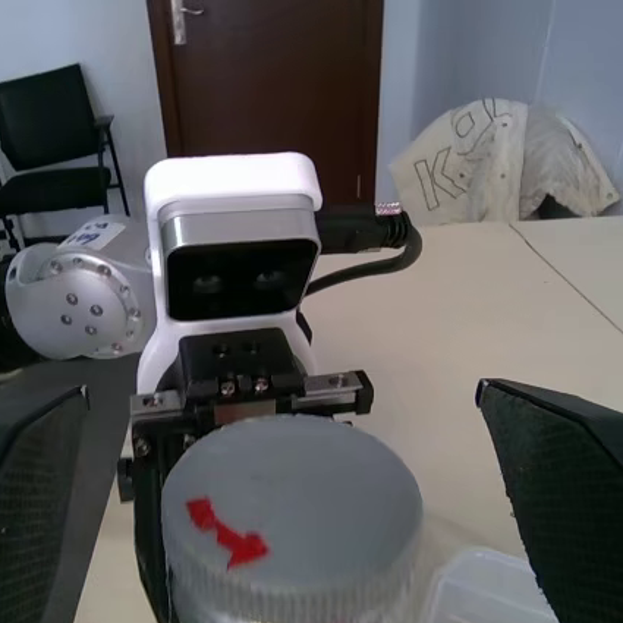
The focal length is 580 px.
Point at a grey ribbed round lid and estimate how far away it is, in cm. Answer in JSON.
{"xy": [301, 483], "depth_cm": 10.5}
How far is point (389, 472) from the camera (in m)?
0.108
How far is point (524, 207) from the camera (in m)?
1.165
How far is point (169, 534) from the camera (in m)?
0.101
